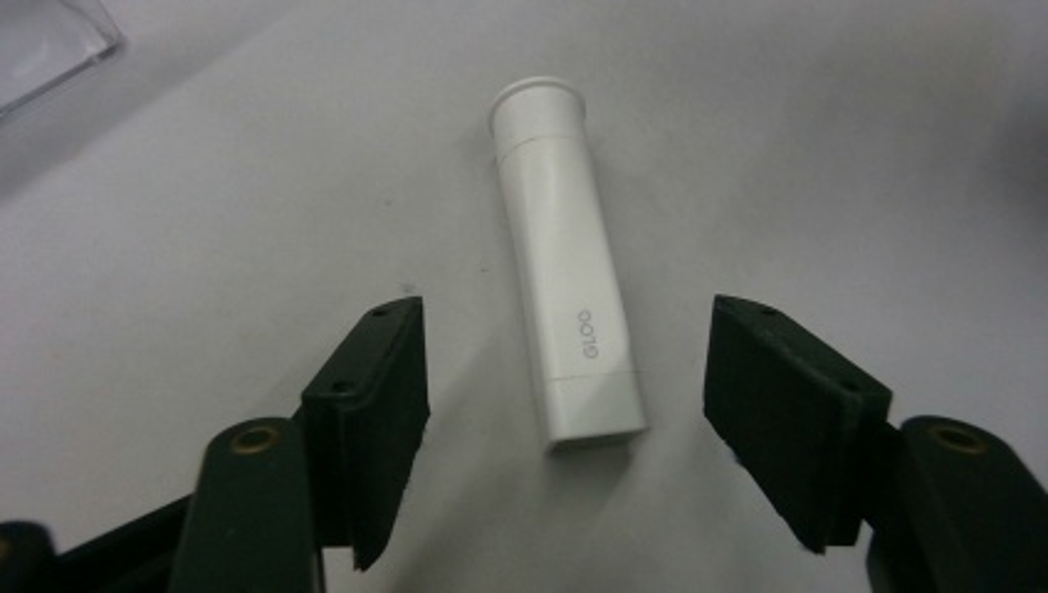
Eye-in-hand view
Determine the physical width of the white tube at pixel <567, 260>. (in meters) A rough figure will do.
A grasp on the white tube at pixel <567, 260> requires a jaw opening of about 0.02 m.
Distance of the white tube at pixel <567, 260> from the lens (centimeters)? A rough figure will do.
The camera is separated from the white tube at pixel <567, 260> by 12 cm.
